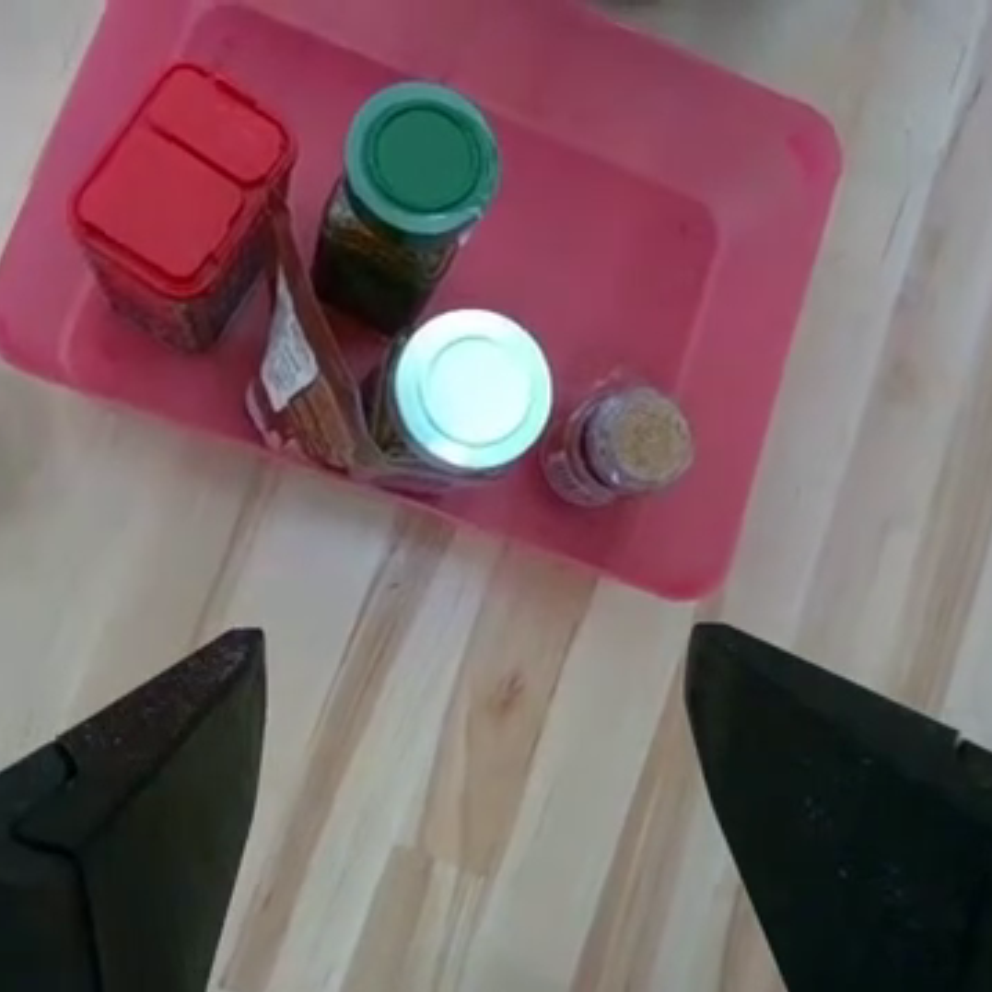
**Question:** What's the depth of the red-lidded container in this frame? Use inches. Answer in JSON.
**Answer:** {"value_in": 10.3}

**Question:** Tell me the width of the green-lidded jar @ (413, 192) in the real world. Use inches. Answer in JSON.
**Answer:** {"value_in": 1.5}

**Question:** How far apart are the red-lidded container @ (186, 180) and the pink tray @ (642, 250) in real space, point to point? Use inches. Answer in JSON.
**Answer:** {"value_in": 7.9}

